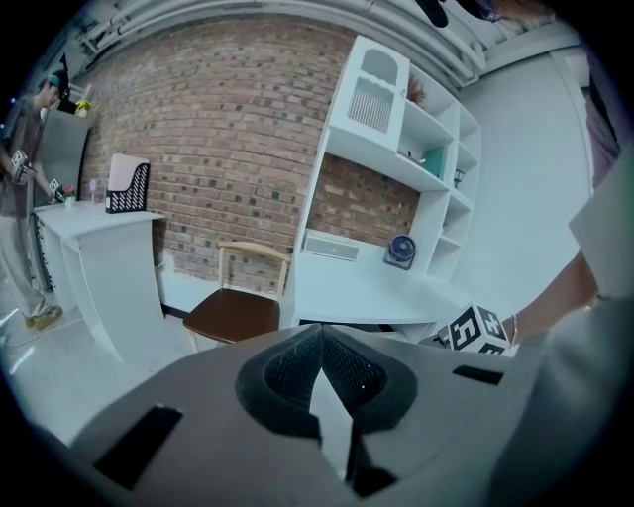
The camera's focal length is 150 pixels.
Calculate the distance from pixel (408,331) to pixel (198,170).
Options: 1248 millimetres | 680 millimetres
1248 millimetres
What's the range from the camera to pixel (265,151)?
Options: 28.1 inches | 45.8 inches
28.1 inches
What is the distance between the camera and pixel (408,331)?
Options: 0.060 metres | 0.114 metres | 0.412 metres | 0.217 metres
0.412 metres
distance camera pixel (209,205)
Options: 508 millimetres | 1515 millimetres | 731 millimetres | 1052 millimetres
731 millimetres
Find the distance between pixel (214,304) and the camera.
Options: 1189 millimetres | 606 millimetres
606 millimetres
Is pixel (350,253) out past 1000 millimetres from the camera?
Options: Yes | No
No
